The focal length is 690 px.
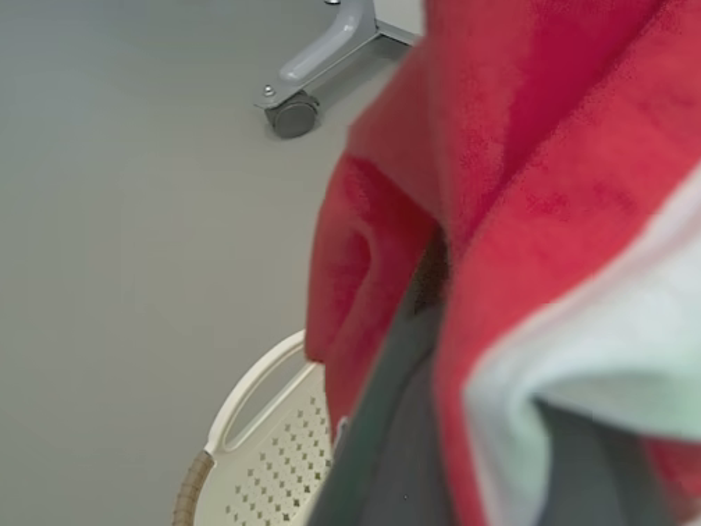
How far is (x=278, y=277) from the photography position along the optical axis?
750 millimetres

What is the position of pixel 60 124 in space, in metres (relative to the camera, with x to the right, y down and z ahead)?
(-0.375, -0.185, 0.969)

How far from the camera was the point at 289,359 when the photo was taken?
1.651 ft

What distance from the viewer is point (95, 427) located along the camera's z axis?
68.4 cm

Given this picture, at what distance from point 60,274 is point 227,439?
39.5 centimetres

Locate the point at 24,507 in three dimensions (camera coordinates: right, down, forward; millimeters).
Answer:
(-264, 199, 651)

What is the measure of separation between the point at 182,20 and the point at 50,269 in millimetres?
477

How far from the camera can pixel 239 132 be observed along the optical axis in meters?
0.906

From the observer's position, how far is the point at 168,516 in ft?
2.032

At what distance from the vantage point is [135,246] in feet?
2.660

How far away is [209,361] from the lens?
2.308 ft

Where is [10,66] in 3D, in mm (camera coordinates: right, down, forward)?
(-488, -289, 1070)

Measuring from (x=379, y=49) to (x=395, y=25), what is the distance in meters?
0.110

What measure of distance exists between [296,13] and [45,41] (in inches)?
14.81

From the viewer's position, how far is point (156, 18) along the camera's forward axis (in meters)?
1.102

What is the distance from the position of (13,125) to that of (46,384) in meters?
0.421

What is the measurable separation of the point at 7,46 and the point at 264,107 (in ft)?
1.652

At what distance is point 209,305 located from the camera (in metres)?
0.743
